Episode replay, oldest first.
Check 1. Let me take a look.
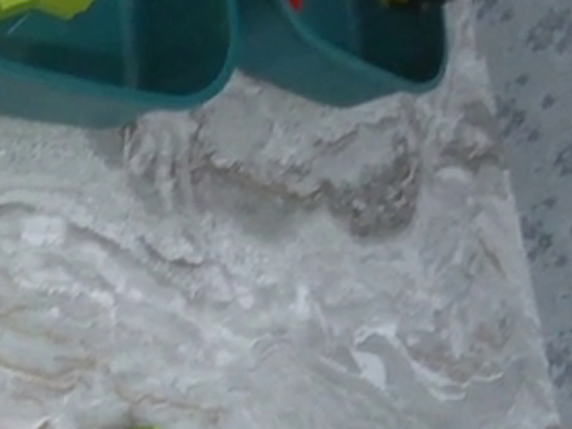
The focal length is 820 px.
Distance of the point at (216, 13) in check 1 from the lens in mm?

401

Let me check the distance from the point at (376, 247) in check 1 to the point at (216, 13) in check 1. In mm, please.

203

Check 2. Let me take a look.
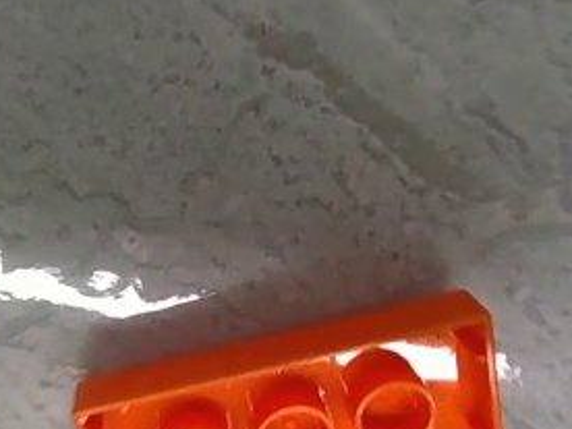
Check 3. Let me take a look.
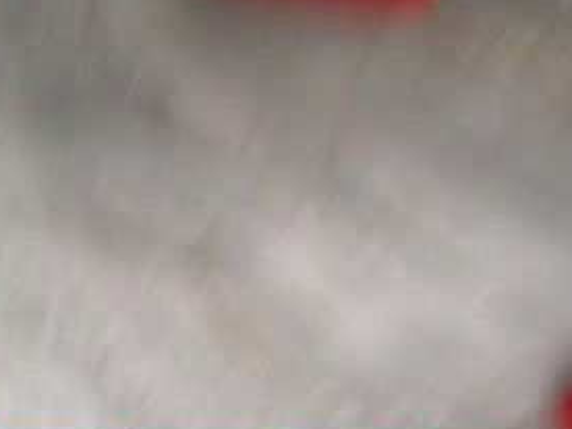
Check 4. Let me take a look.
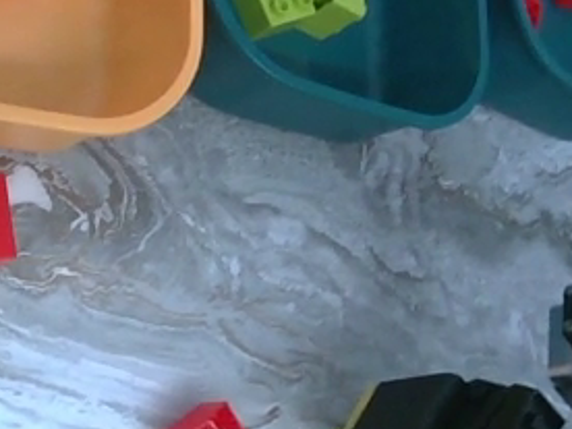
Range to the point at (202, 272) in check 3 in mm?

181

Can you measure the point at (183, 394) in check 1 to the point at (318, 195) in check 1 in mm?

167

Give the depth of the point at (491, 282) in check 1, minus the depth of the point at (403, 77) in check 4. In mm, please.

176

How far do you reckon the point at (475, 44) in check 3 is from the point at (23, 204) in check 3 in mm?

105

